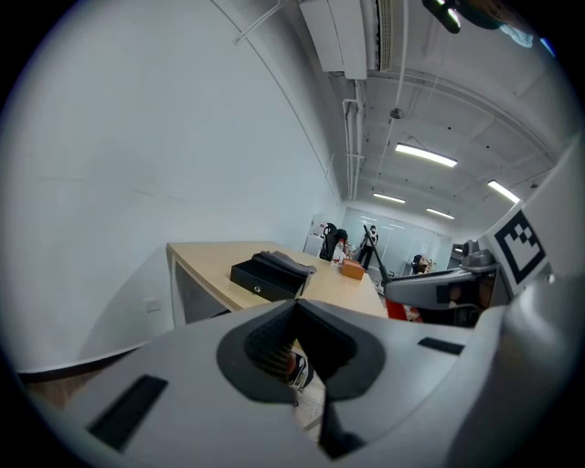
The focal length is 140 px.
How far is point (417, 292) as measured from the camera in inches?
4.77

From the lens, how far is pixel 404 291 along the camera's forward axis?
5.32 inches
